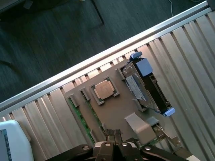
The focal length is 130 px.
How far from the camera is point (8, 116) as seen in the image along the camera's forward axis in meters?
0.369

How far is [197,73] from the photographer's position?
383 mm

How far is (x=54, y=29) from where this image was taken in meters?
1.234

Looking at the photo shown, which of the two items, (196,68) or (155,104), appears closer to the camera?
(155,104)

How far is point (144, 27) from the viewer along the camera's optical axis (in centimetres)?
125.5

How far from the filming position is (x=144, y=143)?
0.750 feet

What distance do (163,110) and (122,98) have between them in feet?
0.516

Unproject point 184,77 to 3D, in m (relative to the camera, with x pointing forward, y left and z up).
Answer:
(0.382, -0.226, 0.012)

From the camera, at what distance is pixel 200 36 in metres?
0.390

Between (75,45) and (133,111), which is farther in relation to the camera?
(75,45)

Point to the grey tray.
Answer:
(117,110)

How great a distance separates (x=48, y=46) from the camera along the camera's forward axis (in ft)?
4.005

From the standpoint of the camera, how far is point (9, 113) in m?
0.370

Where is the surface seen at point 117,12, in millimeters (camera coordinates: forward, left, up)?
(1262, -94, 665)

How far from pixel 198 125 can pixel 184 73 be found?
15.5 centimetres

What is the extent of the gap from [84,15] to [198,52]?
1.135m

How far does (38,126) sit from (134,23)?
3.969 feet

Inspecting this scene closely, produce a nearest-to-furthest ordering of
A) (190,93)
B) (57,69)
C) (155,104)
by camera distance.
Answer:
(155,104)
(190,93)
(57,69)
